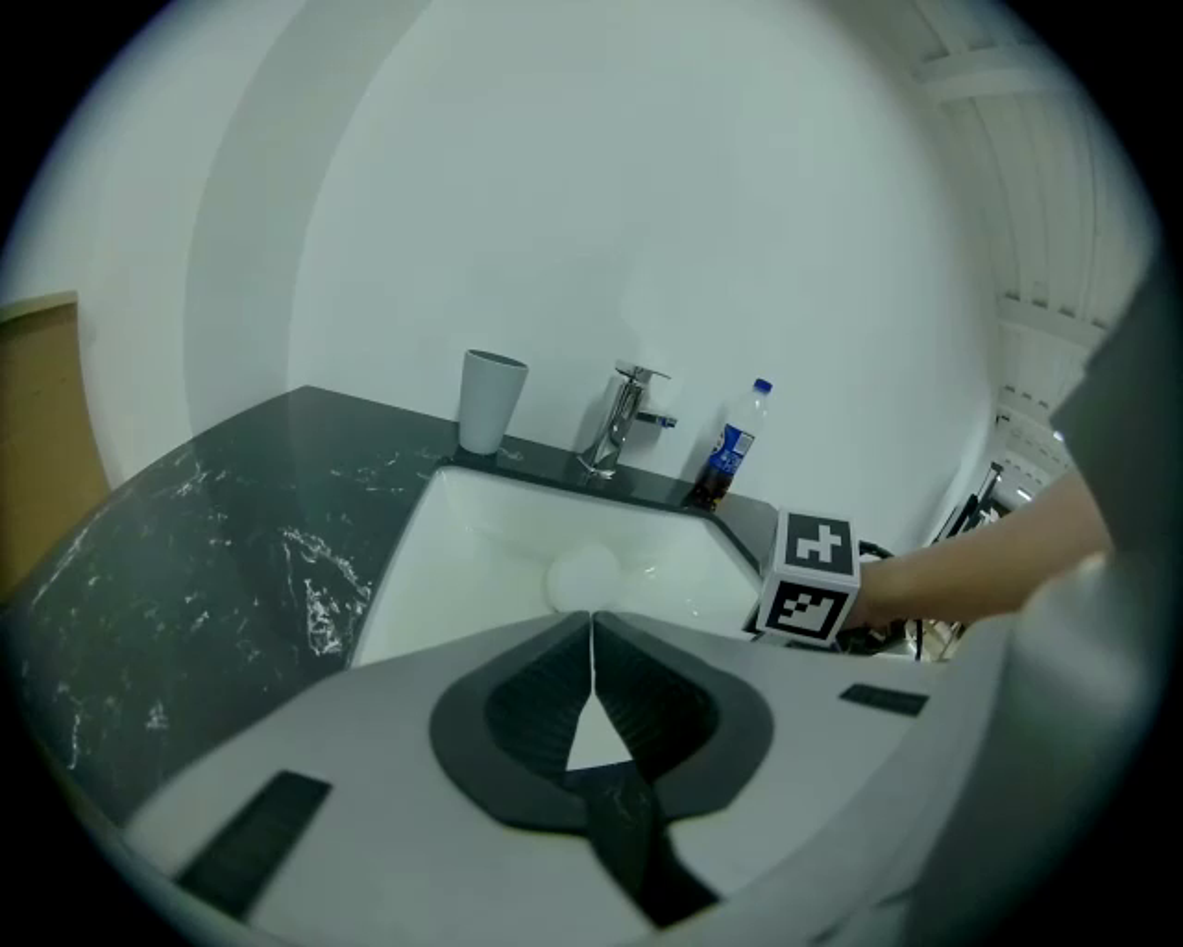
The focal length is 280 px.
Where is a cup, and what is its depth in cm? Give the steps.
Location: (490, 402)
Endpoints: (461, 399), (514, 410)
Span in the image = √((514 - 461)² + (410 - 399)²) = 54 px
Real span ≈ 6.9 cm
Distance from the camera = focal length · real span / span in the image = 280 · 6.9 / 54 = 35.8 cm
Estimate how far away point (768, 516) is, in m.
0.64
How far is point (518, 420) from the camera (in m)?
0.47
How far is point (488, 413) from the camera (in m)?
0.34
